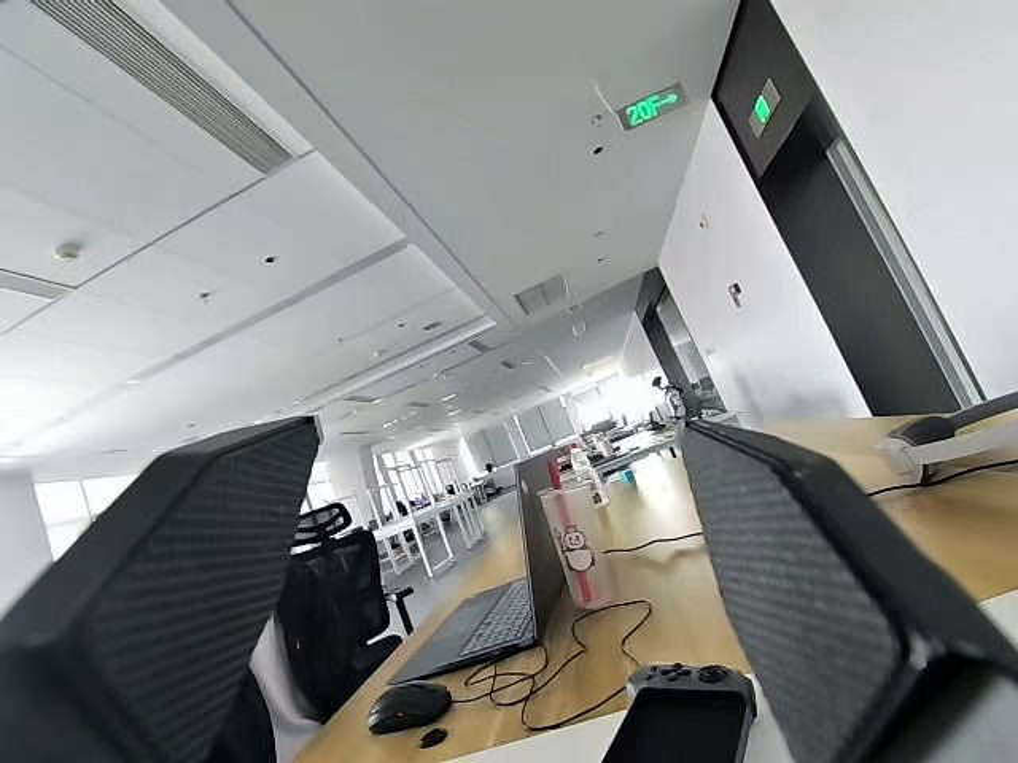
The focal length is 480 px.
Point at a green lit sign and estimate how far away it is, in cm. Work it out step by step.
Location: (654, 107)
Opposite edges: (619, 122), (683, 92)
Size in the image = √((683 − 619)² + (122 − 92)²) = 71 px
Real size ≈ 33.4 cm
Depth = focal length × real size ÷ size in the image = 480 × 33.4 ÷ 71 = 225.8 cm
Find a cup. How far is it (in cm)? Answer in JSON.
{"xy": [568, 557], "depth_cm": 69.0}
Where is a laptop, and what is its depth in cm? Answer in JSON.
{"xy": [511, 611], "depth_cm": 78.0}
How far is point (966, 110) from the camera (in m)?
1.391
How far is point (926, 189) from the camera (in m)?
1.644
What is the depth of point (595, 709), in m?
0.444
